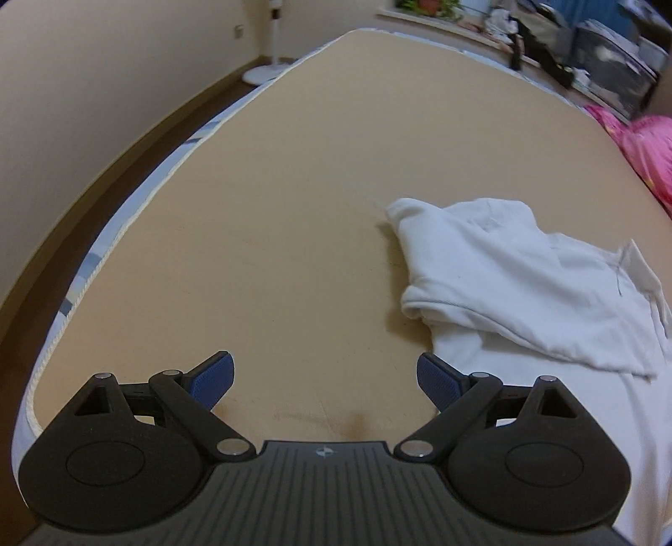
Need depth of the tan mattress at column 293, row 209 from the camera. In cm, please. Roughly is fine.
Roughly 33 centimeters.
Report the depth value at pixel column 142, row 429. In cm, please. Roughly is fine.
Roughly 6 centimeters.
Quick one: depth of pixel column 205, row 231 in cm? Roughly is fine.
Roughly 30 centimeters.
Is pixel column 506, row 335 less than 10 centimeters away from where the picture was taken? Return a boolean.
False
